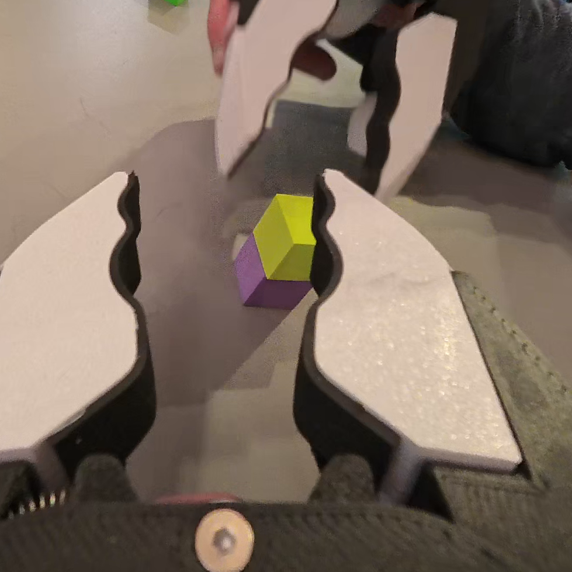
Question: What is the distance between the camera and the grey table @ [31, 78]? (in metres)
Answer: 0.230 m

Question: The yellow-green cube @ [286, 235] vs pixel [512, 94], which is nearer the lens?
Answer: The yellow-green cube @ [286, 235]

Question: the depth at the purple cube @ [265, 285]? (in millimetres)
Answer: 202 mm

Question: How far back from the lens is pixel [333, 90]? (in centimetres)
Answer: 37.0 cm

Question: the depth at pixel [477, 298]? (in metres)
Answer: 0.090 m

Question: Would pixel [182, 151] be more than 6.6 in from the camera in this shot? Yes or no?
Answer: Yes

